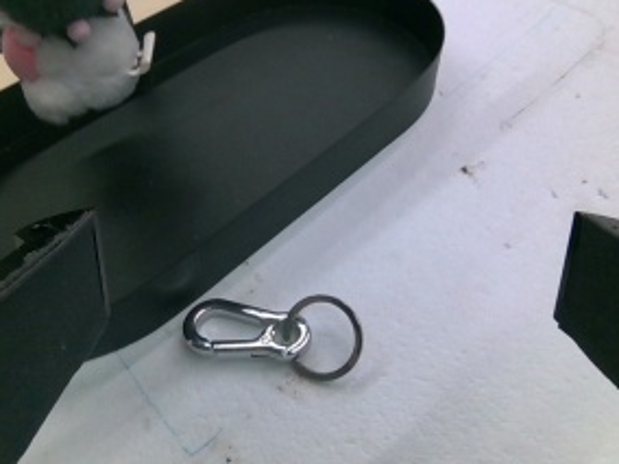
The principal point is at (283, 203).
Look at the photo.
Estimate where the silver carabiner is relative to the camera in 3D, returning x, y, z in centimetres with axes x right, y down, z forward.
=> (-0.1, 5.1, 17.5)
